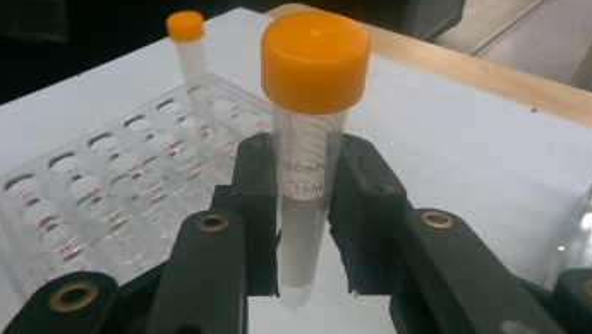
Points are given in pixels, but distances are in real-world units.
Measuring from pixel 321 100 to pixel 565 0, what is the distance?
9.526 feet

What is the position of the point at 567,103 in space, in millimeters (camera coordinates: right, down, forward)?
(269, -63, 383)

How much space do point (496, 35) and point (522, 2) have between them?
21.30 inches

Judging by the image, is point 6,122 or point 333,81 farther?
point 6,122

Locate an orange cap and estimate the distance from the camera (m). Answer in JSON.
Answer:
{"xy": [311, 84], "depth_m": 0.064}

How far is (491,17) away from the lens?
2.142m

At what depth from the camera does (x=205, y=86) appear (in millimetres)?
245

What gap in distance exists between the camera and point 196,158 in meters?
0.205

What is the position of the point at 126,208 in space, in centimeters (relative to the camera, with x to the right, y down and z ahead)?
(-8.4, 2.0, 18.0)

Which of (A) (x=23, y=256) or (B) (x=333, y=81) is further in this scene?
(A) (x=23, y=256)

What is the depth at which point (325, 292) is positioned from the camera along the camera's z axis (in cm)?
22.0

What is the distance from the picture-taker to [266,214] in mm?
76

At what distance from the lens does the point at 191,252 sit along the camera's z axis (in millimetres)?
63

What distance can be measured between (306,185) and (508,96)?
38.5 centimetres

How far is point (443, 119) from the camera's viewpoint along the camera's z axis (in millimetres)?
337

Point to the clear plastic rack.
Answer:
[110, 177]

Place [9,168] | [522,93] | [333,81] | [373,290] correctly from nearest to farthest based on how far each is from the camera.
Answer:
[333,81] → [373,290] → [9,168] → [522,93]

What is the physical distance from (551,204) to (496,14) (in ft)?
7.572

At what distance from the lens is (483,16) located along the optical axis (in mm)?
2156
